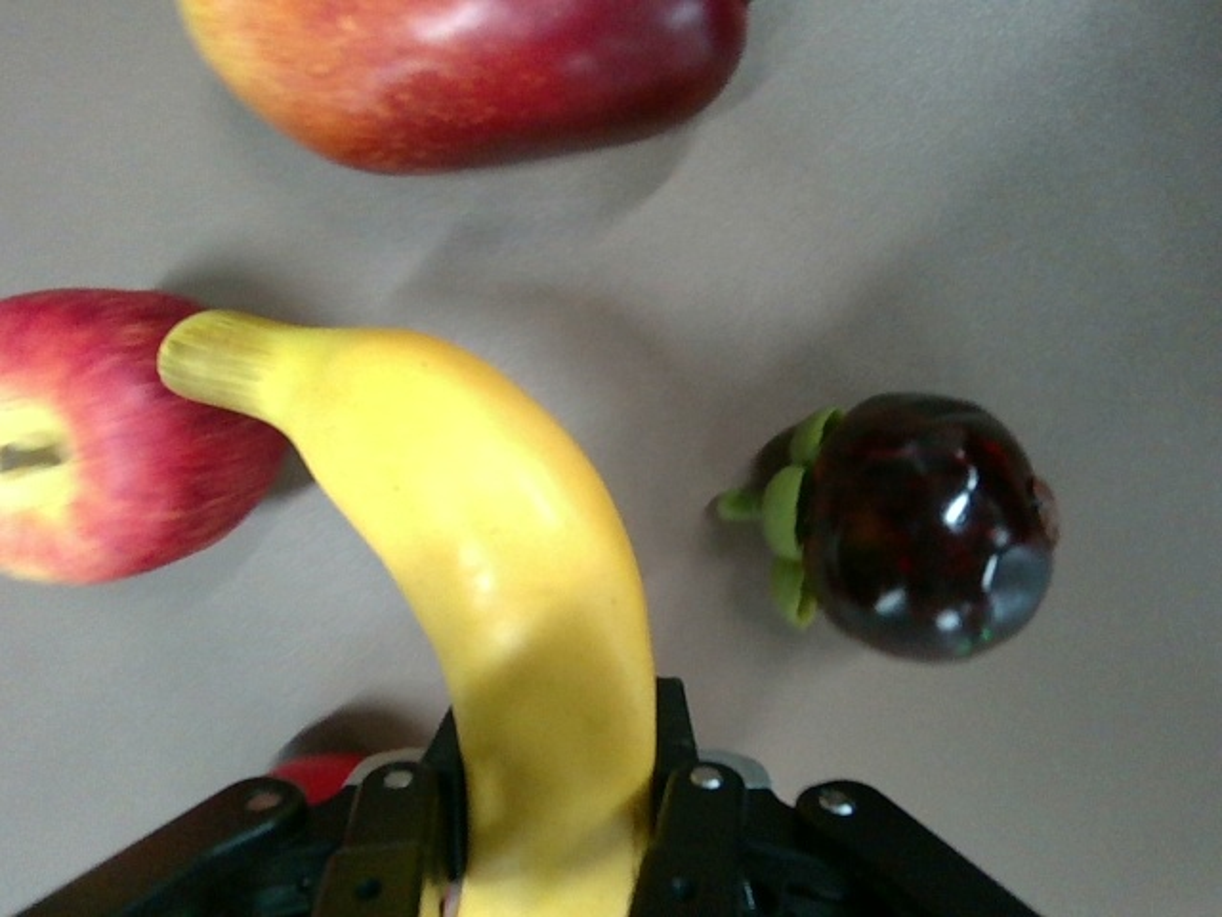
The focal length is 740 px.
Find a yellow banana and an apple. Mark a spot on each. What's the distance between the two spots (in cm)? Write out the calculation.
Yellow banana: at (487, 554), depth ≈ 11.1 cm
Apple: at (96, 461), depth ≈ 15.5 cm
Difference in the image plane ≈ 9.2 cm
Depth difference = 15.5 − 11.1 = 4.4 cm
Distance = √(difference in the image plane² + depth difference²) = √(9.2² + 4.4²) = 10.2 cm
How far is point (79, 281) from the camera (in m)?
0.21
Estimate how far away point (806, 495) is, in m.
0.17
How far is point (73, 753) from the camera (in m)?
0.25
